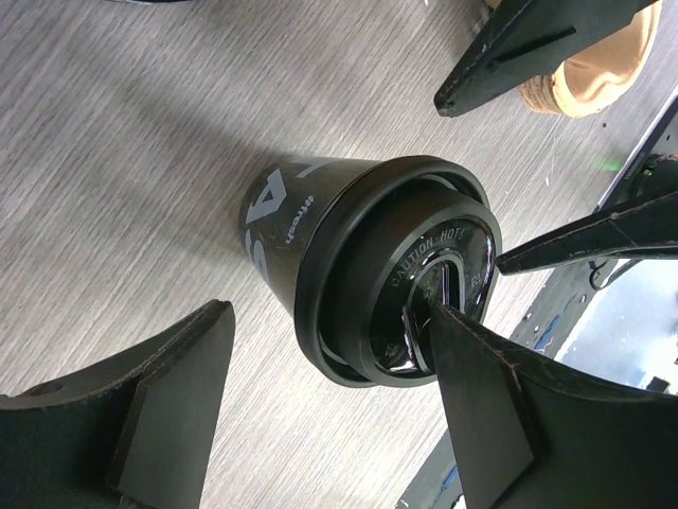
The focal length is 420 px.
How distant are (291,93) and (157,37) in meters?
0.064

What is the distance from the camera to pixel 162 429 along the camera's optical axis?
0.088 m

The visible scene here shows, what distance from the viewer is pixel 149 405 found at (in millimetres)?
81

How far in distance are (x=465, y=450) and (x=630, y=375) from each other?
717 millimetres

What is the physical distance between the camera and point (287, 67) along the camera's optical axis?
200mm

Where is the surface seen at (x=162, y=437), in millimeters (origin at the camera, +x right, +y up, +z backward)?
(-38, -38, -88)

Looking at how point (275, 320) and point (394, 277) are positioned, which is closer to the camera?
point (394, 277)

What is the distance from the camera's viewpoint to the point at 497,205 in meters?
0.324

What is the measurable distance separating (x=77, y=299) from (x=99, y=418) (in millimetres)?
143

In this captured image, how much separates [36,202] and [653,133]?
0.528 metres

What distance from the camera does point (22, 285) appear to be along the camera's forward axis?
17.0 centimetres

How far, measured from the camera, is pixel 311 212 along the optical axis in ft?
0.453

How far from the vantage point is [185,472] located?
101 millimetres

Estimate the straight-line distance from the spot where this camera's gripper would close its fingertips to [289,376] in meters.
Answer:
0.134

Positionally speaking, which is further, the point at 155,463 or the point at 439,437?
the point at 439,437

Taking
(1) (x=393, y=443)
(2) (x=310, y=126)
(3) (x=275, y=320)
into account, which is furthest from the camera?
(1) (x=393, y=443)

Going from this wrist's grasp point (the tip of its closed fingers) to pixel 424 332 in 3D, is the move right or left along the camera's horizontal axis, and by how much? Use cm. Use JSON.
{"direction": "right", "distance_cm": 3.3}

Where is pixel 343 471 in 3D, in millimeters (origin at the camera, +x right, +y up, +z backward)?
(3, -172, -332)

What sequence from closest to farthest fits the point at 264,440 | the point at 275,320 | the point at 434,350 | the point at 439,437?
the point at 434,350 → the point at 275,320 → the point at 264,440 → the point at 439,437

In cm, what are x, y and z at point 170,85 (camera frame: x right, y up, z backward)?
(-7.2, 7.3, -17.5)

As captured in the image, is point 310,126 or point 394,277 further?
point 310,126

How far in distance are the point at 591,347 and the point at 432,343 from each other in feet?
1.601

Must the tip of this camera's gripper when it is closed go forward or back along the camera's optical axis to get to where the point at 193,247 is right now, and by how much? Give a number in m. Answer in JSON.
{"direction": "forward", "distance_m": 0.055}

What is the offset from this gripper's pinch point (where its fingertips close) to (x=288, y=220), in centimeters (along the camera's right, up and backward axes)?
(-1.5, 3.1, 0.0)

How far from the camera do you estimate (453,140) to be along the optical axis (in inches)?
10.88

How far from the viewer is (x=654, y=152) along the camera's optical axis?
1.404 feet

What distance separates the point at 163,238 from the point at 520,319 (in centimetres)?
34.2
